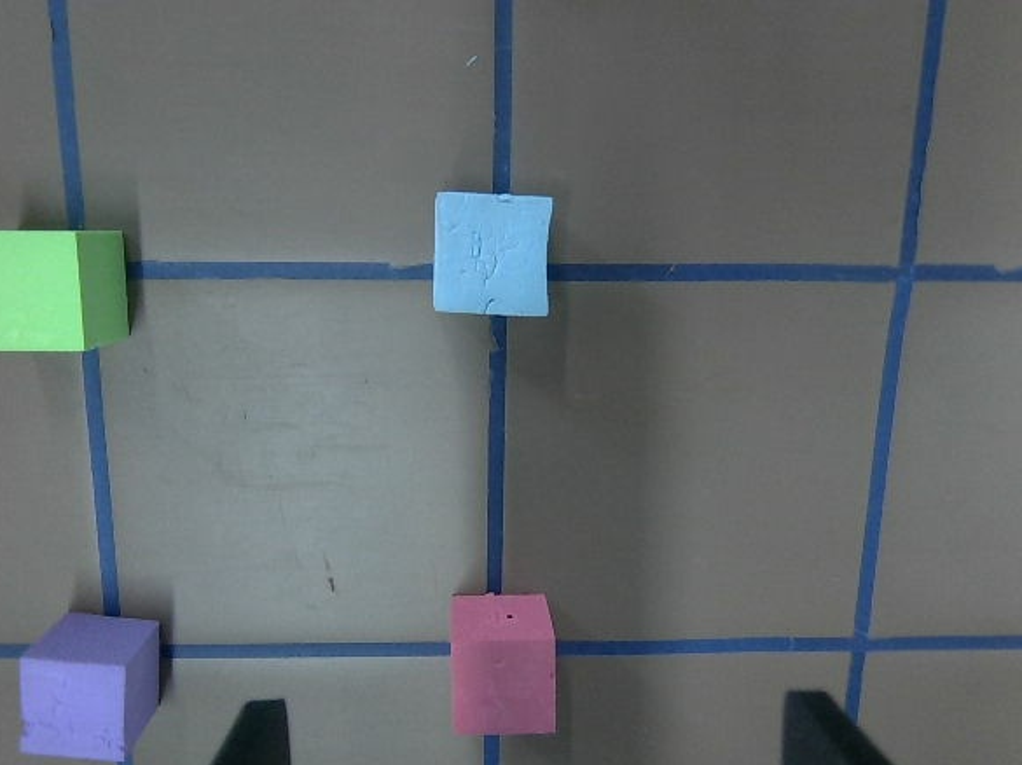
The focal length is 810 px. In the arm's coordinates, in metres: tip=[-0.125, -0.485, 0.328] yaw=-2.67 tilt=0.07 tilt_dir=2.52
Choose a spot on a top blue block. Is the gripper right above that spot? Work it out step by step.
Top blue block: pixel (491, 236)
Going straight down, the gripper lands at: (474, 421)
Gap right in the picture ≈ 0.009 m
Gap up in the picture ≈ 0.105 m
Picture right, in the arm's axes = (cos(yaw), sin(yaw)) = (cos(-2.67), sin(-2.67)) = (-0.891, -0.454)
Picture up, in the arm's axes = (-sin(yaw), cos(yaw)) = (0.454, -0.891)
Move = gap right × picture right + gap up × picture up = 0.009 × (-0.891, -0.454) + 0.105 × (0.454, -0.891) = (0.040, -0.098) m
Goal = tip + move = (-0.125, -0.485) + (0.040, -0.098) = (-0.085, -0.583) m
Length of the move = √(0.040² + (-0.098)²) = 0.106 m
Lined up (within 0.02 m)? 0.106 ≥ 0.02, so no
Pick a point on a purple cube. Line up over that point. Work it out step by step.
Purple cube: pixel (91, 671)
Going straight down, the gripper lands at: (474, 421)
Gap right in the picture ≈ -0.219 m
Gap up in the picture ≈ -0.125 m
Picture right, in the arm's axes = (cos(yaw), sin(yaw)) = (cos(-2.67), sin(-2.67)) = (-0.891, -0.454)
Picture up, in the arm's axes = (-sin(yaw), cos(yaw)) = (0.454, -0.891)
Move = gap right × picture right + gap up × picture up = -0.219 × (-0.891, -0.454) + (-0.125) × (0.454, -0.891) = (0.138, 0.211) m
Goal = tip + move = (-0.125, -0.485) + (0.138, 0.211) = (0.013, -0.274) m
Length of the move = √(0.138² + 0.211²) = 0.252 m
Already lined up (within 0.02 m)? 0.252 ≥ 0.02, so no
